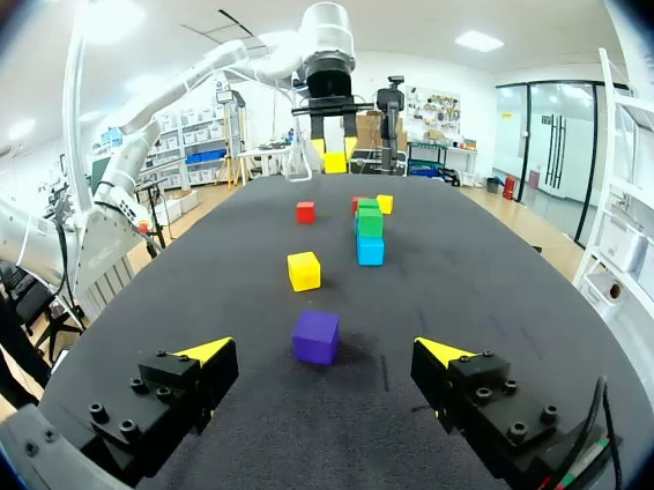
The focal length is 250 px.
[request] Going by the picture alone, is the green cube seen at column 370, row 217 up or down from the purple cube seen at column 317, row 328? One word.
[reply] up
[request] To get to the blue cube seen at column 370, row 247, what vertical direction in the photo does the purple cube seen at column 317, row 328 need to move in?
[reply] up
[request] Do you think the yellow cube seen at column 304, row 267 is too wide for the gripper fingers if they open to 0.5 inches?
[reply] yes
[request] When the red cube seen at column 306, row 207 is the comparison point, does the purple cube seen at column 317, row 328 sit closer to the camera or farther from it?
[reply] closer
